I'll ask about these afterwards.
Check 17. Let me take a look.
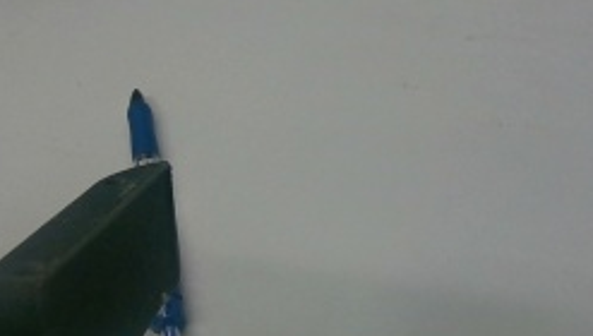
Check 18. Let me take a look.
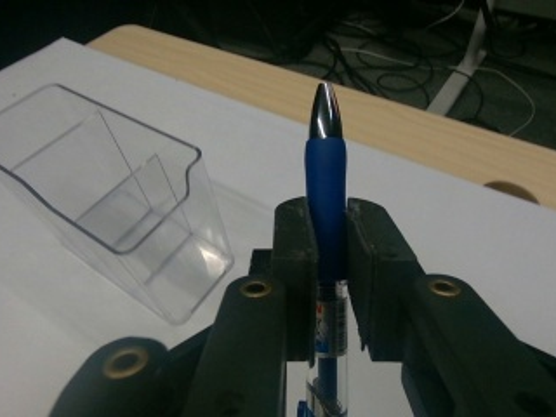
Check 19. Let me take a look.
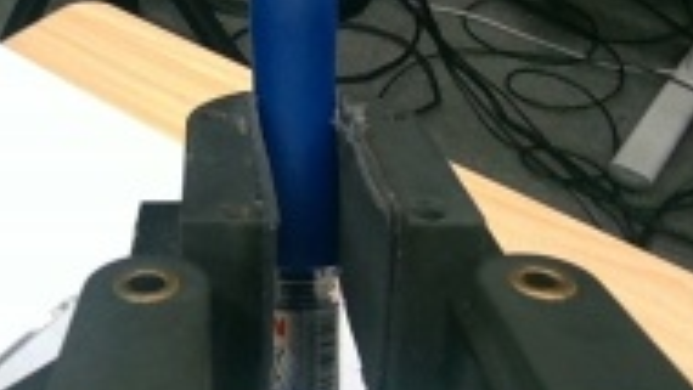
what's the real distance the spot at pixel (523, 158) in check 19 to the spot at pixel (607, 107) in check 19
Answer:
~22.3 cm
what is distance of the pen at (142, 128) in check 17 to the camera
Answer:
~25.5 cm
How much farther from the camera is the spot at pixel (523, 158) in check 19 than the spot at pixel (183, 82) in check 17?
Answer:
108.0 cm
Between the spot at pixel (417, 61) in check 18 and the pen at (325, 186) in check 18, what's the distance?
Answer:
~161.6 cm
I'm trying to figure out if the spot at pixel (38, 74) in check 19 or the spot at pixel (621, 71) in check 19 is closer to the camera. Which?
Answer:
The spot at pixel (38, 74) in check 19
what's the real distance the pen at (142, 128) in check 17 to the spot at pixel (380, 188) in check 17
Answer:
~11.6 cm
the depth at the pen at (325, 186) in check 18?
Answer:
~8.6 cm
